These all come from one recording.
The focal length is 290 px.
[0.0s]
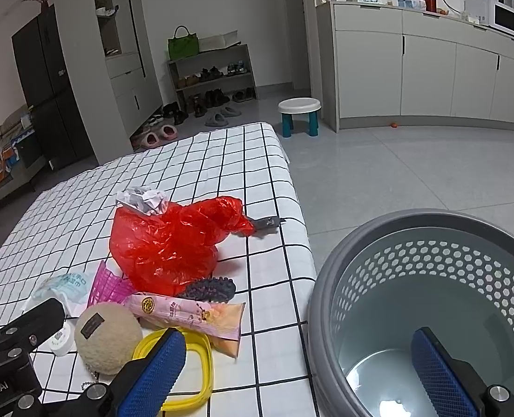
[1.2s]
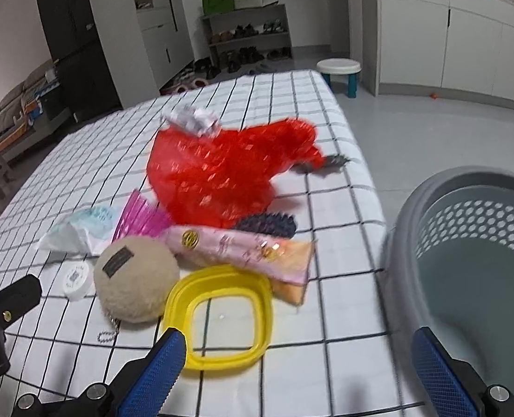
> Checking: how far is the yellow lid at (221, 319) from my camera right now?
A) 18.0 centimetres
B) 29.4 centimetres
A)
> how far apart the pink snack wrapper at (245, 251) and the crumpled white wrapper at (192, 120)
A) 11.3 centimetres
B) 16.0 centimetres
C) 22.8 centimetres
A)
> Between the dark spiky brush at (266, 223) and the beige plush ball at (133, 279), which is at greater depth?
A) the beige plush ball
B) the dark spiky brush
B)
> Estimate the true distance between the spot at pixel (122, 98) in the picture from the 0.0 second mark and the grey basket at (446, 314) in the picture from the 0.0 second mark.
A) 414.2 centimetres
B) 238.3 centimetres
B)
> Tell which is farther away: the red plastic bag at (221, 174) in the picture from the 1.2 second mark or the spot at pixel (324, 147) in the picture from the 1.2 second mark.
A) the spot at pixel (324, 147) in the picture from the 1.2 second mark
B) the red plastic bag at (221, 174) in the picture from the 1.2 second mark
A)
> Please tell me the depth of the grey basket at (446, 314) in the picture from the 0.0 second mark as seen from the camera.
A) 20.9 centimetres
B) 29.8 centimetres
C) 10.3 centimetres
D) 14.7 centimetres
B)
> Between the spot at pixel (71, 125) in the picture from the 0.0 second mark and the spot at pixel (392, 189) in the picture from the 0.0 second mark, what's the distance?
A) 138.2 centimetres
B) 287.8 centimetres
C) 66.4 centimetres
B)
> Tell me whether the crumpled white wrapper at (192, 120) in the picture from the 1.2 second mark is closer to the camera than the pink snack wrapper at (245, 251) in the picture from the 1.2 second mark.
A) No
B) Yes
A)
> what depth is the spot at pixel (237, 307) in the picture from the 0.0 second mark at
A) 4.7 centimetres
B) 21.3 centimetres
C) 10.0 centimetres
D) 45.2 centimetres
B)
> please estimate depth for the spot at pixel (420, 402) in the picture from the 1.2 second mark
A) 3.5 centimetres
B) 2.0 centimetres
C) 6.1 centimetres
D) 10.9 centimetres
D)
